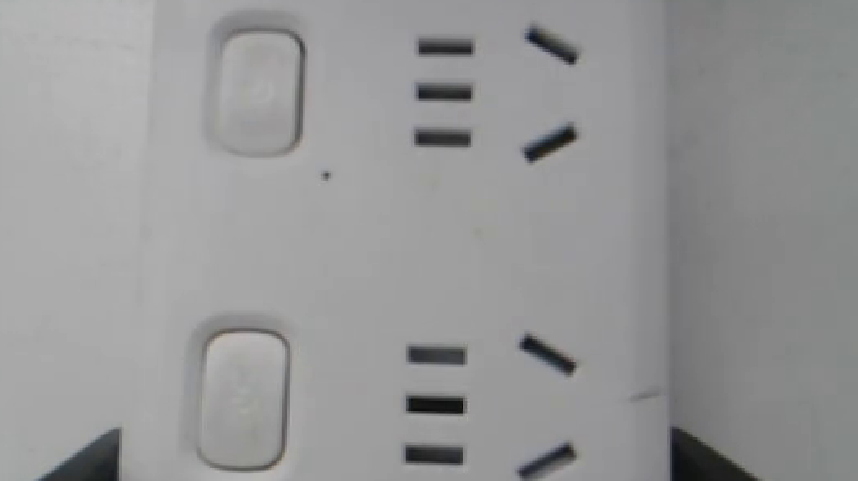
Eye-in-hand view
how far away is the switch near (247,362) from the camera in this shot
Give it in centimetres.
9.9 cm
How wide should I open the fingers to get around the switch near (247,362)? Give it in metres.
0.010 m
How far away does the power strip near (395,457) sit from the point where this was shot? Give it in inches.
3.8 in
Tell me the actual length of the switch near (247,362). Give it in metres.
0.017 m
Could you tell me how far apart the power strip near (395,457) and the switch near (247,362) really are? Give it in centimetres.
2.2 cm
